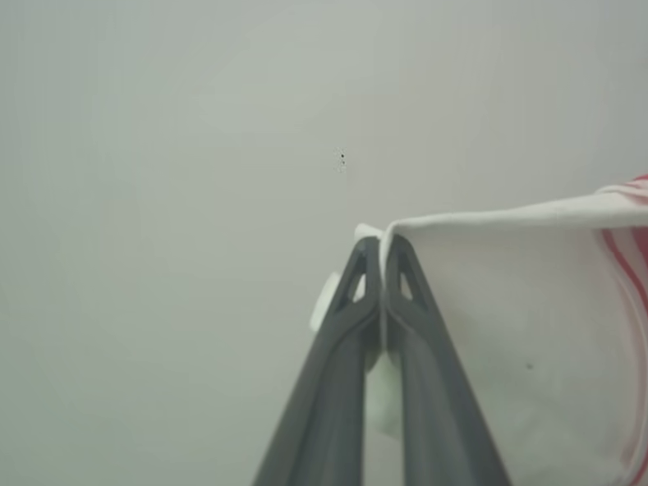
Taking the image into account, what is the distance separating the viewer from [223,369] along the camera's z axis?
0.613 m

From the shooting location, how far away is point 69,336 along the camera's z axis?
60.3cm

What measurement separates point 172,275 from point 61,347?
0.175m

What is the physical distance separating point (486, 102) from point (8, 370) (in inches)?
30.82

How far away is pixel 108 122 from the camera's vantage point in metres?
0.507

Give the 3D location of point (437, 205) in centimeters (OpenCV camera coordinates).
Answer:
(17.0, -5.6, 58.2)

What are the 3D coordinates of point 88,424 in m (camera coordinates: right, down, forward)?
(-0.323, 0.251, 0.615)

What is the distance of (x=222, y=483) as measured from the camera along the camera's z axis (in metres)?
0.627

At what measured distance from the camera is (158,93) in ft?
1.723

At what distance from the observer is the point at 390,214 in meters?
0.589

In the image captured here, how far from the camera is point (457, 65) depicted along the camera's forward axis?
0.580m

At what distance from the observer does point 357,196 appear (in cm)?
59.5

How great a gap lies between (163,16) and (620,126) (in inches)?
27.76

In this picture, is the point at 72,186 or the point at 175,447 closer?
the point at 72,186

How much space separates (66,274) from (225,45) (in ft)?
1.219

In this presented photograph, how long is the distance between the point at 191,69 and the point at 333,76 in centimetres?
18.8

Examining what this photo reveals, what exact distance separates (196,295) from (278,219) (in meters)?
0.156

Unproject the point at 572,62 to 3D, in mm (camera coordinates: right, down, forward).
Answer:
(409, -300, 581)

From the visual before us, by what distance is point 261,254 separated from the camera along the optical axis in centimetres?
60.0

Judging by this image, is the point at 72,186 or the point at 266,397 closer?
the point at 72,186
